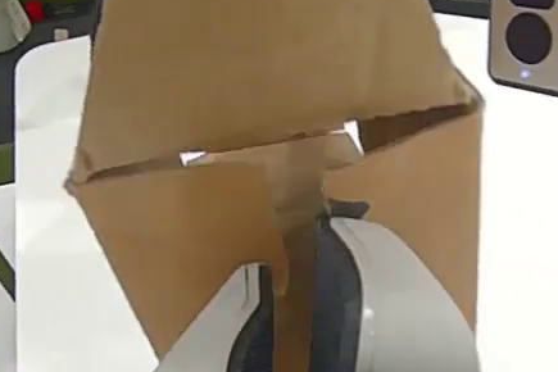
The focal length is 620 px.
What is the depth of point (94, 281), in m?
0.463
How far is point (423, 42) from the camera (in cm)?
11.0
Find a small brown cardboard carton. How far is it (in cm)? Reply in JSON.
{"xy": [273, 71], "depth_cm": 10.8}
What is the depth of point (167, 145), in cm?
11.3
